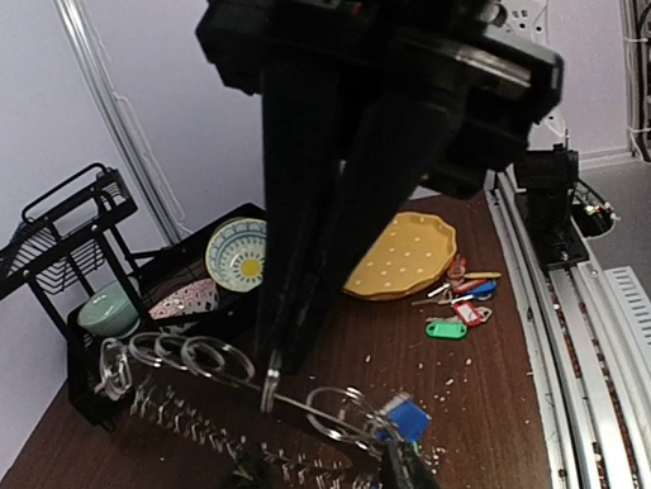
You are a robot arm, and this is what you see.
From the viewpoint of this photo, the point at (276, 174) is 0.097 m away.
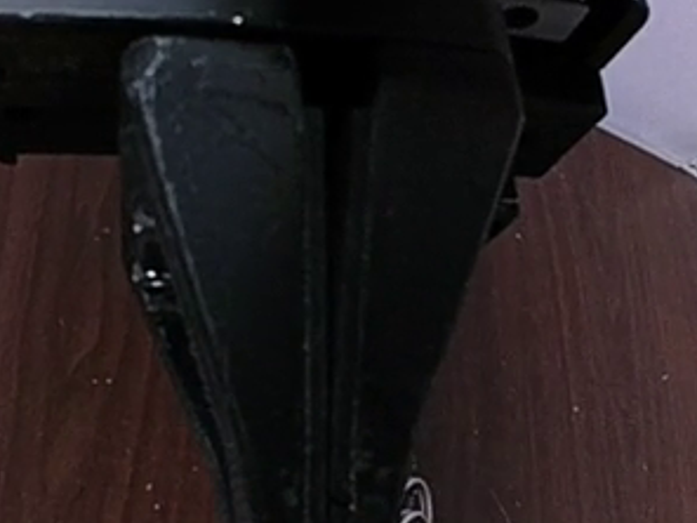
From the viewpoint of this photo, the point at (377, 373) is 0.088 m away.
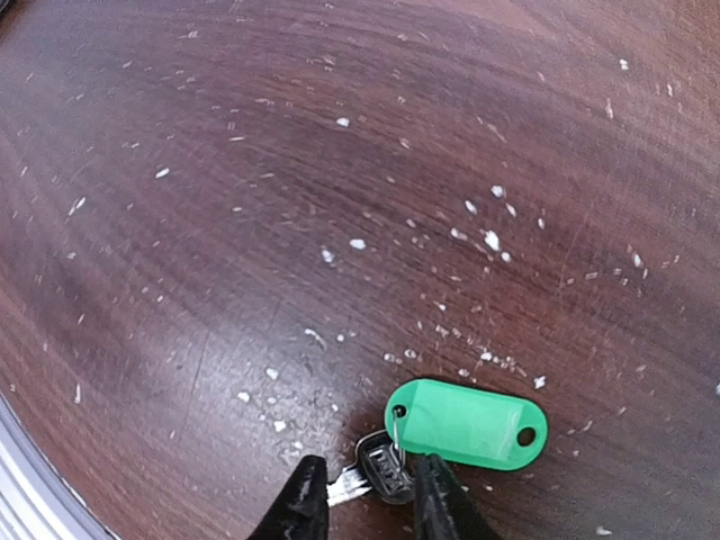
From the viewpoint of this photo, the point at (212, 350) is 0.118 m away.
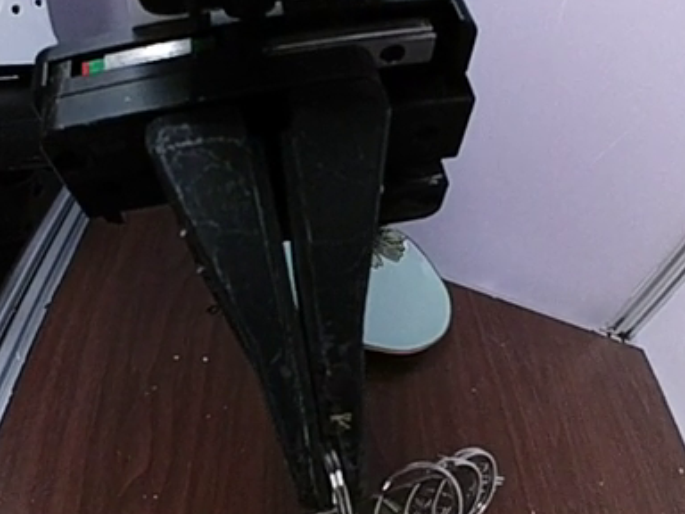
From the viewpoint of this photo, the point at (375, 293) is 0.574 m away.
